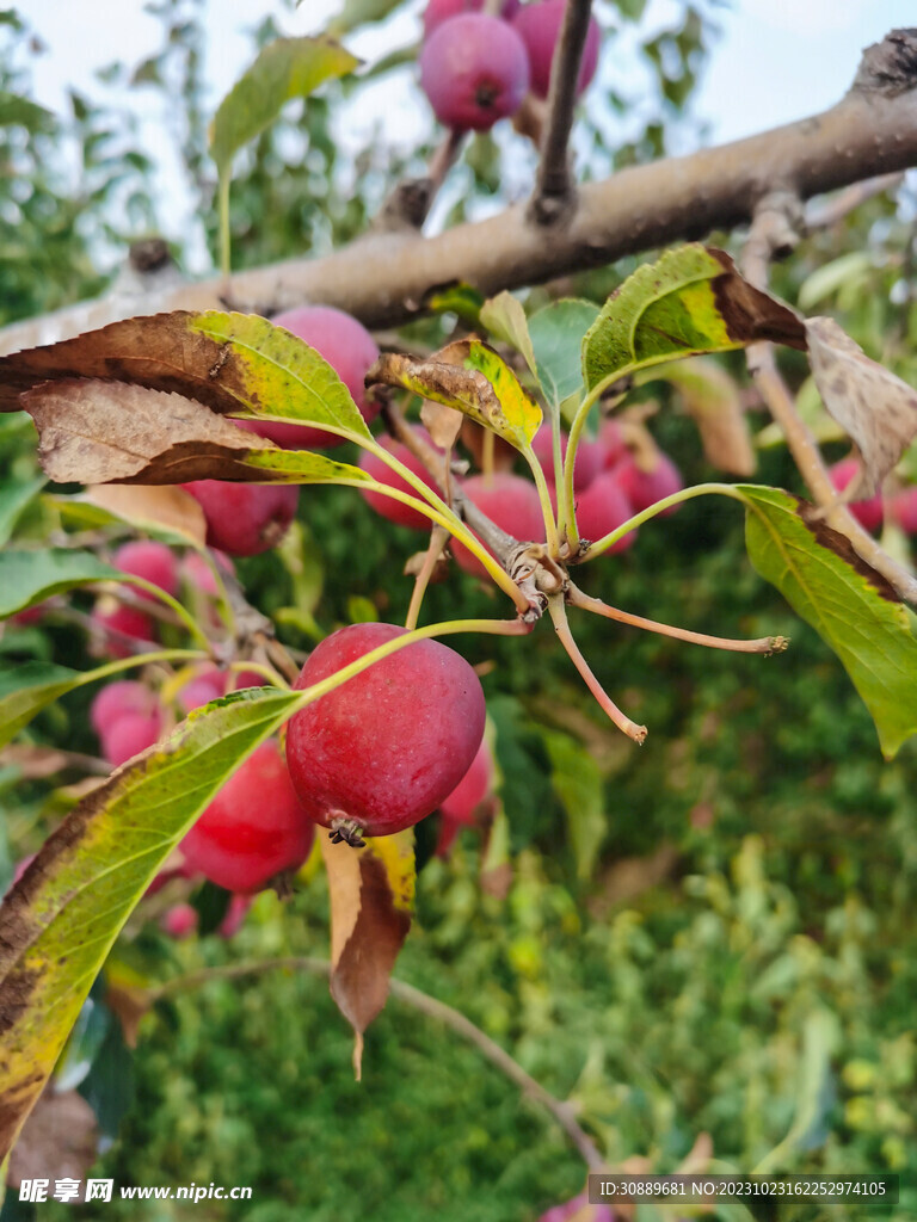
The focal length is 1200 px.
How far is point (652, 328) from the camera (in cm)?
22.2
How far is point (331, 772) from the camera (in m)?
0.238
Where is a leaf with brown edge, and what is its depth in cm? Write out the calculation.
Position in the image: (134, 437)
Endpoints: (23, 407), (268, 449)
Size in the image = sqrt((268 - 23)^2 + (449 - 407)^2) = 249 px
Physical size: about 4.6 cm
Distance = focal length * physical size / size in the image = 1200 * 4.6 / 249 = 22.2 cm
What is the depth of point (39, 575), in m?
0.319
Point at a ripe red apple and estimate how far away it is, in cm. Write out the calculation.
Position in the image: (385, 733)
Endpoints: (325, 826), (438, 643)
Size in the image = sqrt((438 - 325)^2 + (826 - 643)^2) = 215 px
Physical size: about 4.3 cm
Distance = focal length * physical size / size in the image = 1200 * 4.3 / 215 = 24.0 cm
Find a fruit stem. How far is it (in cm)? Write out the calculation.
Position in the image: (675, 633)
Endpoints: (567, 602), (780, 653)
Size in the image = sqrt((780 - 567)^2 + (653 - 602)^2) = 219 px
Physical size: about 4.2 cm
Distance = focal length * physical size / size in the image = 1200 * 4.2 / 219 = 23.0 cm
